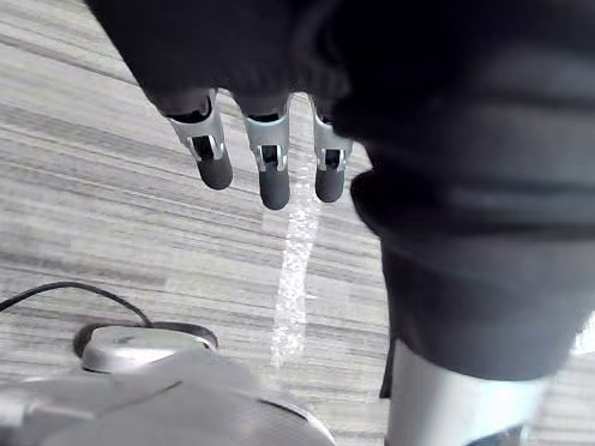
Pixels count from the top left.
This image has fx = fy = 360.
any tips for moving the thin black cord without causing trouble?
lift it gently, don't yank it
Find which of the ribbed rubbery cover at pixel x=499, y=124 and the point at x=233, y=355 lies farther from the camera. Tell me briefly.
The point at x=233, y=355, by depth.
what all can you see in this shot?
there are robot fingers with dark tips, a big black ribbed part, a pale rounded device, a thin black cable and a grey streaky surface.
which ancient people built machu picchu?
the inca
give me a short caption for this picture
robot hand over a grey streaky surface
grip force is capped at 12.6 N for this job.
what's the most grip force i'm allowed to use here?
12.6 N
